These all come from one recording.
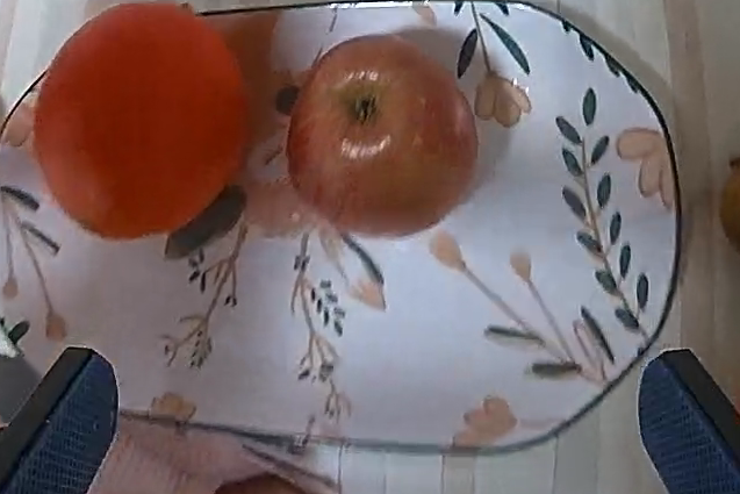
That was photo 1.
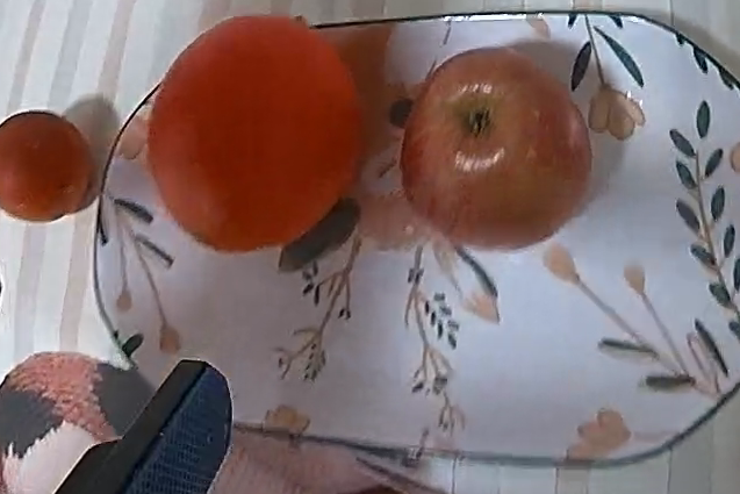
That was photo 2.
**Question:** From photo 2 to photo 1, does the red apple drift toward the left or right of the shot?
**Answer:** left

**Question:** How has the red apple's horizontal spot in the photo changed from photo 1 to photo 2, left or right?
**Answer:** right

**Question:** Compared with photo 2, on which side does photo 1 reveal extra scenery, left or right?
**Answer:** right

